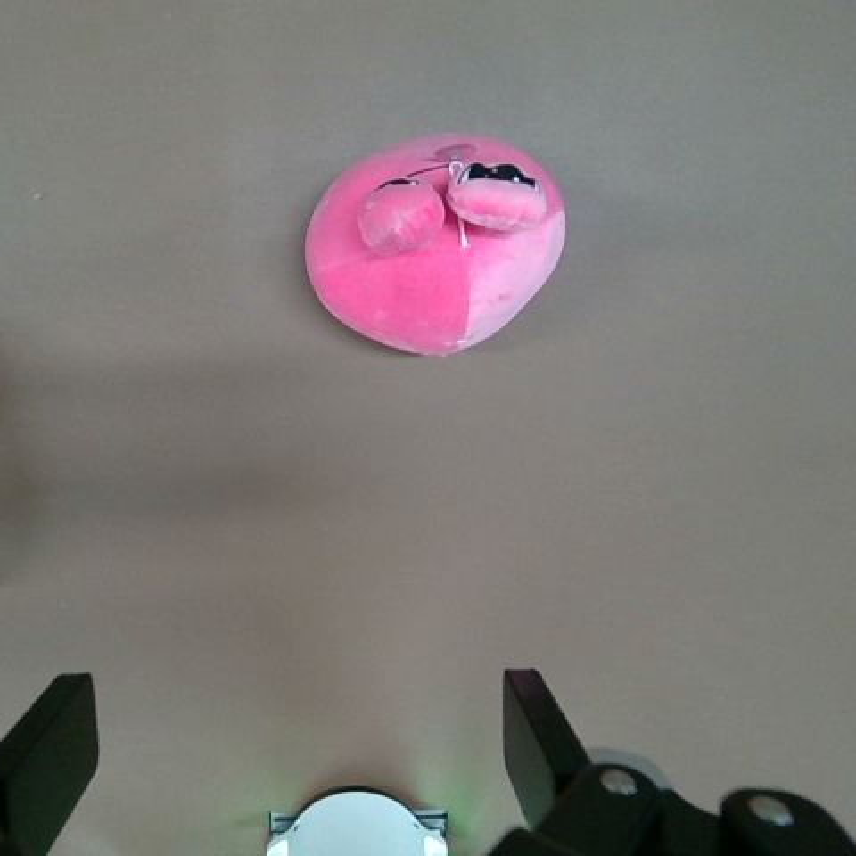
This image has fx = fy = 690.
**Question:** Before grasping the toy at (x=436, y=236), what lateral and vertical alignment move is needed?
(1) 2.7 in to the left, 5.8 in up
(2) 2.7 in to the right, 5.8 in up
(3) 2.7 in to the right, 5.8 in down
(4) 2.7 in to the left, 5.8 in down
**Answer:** (2) 2.7 in to the right, 5.8 in up

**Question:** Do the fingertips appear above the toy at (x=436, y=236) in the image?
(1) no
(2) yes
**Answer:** (1) no

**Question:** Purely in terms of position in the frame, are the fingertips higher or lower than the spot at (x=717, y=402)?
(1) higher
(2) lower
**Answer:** (2) lower

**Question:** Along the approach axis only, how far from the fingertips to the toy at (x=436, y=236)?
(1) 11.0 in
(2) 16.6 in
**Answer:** (1) 11.0 in

